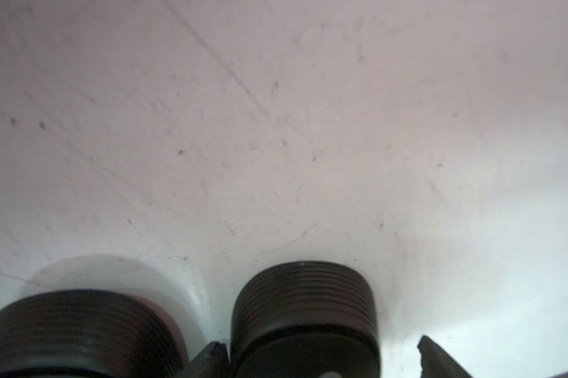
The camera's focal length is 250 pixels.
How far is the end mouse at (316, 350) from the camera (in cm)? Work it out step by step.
Actual size ≈ 5.5 cm
Edge pixels: (230, 350), (379, 350)
Apparent size = 379 - 230 = 149 px
Depth = focal length · actual size / apparent size = 250 · 5.5 / 149 = 9.2 cm
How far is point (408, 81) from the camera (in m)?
0.10
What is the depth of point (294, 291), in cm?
9.4
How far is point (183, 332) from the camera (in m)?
0.11
